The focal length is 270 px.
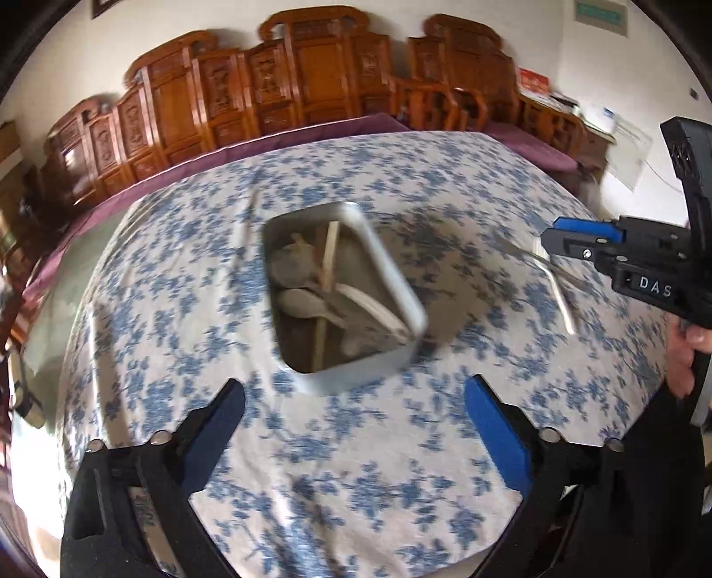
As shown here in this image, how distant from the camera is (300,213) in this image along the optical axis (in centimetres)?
31.6

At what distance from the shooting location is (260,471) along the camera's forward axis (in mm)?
189

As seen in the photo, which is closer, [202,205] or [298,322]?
[298,322]

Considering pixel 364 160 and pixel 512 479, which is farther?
pixel 364 160

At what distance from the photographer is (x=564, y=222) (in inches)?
6.20

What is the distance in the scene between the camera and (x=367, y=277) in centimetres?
31.3

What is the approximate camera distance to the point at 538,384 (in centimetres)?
22.1

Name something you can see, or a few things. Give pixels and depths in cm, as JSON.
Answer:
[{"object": "metal utensil", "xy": [556, 285], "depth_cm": 29.0}, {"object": "metal tray", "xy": [414, 311], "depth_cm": 22.9}, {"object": "blue floral cloth", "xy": [356, 467], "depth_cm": 19.2}]

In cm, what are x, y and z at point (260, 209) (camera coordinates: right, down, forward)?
(-16.0, -15.6, 41.9)

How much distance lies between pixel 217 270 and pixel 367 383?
0.249m

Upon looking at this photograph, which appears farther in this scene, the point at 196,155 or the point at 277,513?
the point at 196,155

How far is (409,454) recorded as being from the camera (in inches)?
7.73

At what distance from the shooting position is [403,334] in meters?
0.255

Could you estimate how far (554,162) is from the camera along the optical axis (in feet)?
2.705

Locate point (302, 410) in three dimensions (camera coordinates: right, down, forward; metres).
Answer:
(-0.046, 0.094, 0.224)

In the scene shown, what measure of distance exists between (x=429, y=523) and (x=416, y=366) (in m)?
0.145

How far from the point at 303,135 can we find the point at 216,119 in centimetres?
45.1

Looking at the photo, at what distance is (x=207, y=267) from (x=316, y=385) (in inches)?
9.79
